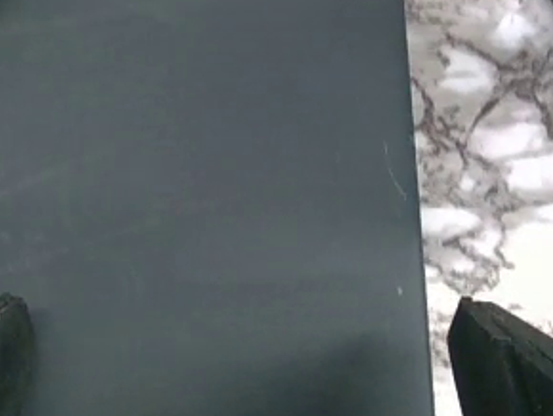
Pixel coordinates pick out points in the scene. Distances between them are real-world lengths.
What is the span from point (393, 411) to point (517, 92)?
0.125 m

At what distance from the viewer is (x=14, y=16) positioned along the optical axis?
0.580 ft

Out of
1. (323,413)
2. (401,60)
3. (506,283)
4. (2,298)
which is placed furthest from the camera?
(506,283)

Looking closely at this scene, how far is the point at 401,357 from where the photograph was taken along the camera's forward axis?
170 mm

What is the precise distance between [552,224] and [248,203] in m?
0.111

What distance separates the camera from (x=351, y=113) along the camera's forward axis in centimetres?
18.4

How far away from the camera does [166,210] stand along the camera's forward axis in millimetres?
170

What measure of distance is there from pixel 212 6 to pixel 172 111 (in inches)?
1.17

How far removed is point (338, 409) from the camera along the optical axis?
16.5 cm

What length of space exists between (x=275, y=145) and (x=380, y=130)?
27 mm

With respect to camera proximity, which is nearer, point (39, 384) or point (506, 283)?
point (39, 384)

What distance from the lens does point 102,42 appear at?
178 millimetres

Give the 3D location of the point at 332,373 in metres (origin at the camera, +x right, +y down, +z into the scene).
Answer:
(0.013, 0.037, 0.167)

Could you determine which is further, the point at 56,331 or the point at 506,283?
the point at 506,283

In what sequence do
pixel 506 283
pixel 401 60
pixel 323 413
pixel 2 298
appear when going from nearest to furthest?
pixel 2 298, pixel 323 413, pixel 401 60, pixel 506 283

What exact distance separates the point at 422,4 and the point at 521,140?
0.181 feet

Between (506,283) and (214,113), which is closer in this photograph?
(214,113)

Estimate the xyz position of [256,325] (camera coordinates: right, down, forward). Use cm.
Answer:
(-0.4, 2.6, 16.7)

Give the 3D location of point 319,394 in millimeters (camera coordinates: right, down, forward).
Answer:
(9, 41, 165)

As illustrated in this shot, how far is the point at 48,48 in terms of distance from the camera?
17.6cm

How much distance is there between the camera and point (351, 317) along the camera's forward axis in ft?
0.560

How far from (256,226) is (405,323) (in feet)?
0.135

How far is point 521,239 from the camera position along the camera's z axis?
0.758ft
